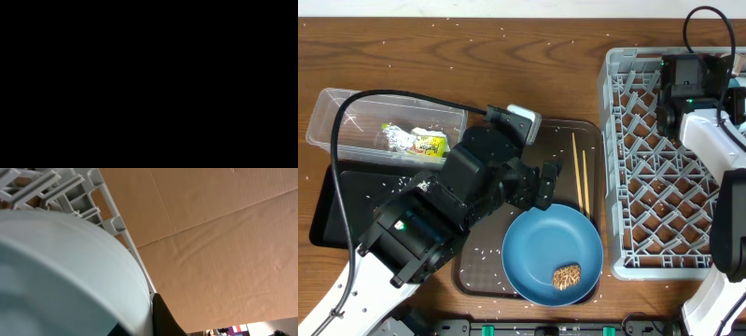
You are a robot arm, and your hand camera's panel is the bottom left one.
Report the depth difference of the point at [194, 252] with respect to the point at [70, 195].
The point at [194, 252] is 19.2 cm farther back.
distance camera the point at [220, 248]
Maybe 46.2 cm.
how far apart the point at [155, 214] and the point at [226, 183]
About 20.9 cm apart.
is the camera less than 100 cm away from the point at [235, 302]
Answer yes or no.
Yes
